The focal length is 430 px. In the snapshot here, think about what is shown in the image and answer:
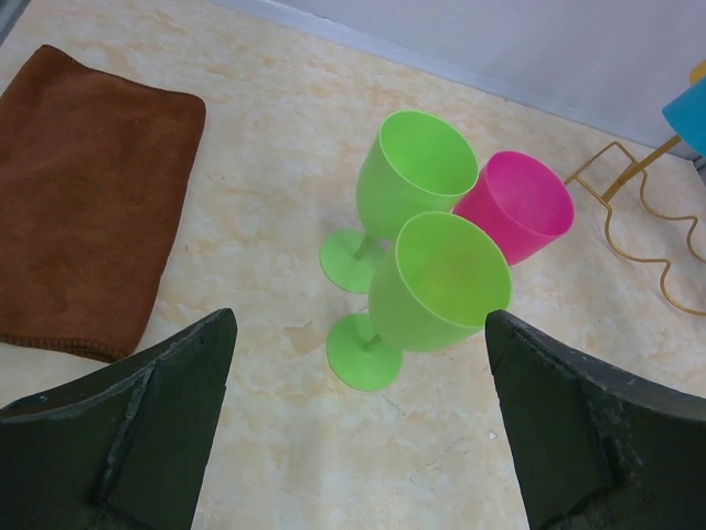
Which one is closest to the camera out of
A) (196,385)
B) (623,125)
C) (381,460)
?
(196,385)

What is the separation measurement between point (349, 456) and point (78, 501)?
1.014 ft

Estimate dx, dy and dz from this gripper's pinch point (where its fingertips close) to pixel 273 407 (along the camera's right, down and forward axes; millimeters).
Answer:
(-71, 96, 200)

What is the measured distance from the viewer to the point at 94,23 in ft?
1.586

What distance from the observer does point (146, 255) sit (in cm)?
36.0

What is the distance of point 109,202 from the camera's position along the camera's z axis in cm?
36.8

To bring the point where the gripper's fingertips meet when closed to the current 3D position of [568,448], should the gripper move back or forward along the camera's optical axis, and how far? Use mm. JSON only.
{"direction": "back", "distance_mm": 59}

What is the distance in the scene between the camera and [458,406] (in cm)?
40.8

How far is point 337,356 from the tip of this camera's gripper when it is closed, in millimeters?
248

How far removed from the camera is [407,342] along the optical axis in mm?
286

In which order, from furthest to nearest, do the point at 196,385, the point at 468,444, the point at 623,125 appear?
1. the point at 623,125
2. the point at 468,444
3. the point at 196,385

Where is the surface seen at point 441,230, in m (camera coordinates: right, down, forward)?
(0.058, -0.025, 0.300)

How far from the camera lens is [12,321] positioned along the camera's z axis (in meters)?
0.301

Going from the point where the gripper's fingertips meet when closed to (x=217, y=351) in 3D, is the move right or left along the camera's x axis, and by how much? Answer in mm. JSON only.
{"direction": "left", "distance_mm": 44}

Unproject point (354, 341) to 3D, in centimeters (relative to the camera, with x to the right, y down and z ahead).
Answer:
(-0.4, 7.0, 40.1)

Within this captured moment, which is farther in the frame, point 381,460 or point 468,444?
point 468,444

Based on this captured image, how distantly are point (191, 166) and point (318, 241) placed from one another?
0.482 ft

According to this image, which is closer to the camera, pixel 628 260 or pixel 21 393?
pixel 21 393

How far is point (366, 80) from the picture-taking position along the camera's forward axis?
0.609 m

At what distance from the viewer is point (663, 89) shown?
750 millimetres

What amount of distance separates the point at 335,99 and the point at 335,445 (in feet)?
1.385

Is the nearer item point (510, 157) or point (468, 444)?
point (510, 157)

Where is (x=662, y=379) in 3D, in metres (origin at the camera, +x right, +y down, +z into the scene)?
(0.373, 0.139, 0.523)

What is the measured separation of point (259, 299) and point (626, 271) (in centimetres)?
51.3

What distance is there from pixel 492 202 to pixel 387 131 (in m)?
0.096

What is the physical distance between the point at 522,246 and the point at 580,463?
0.866 feet

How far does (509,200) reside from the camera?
0.390 meters
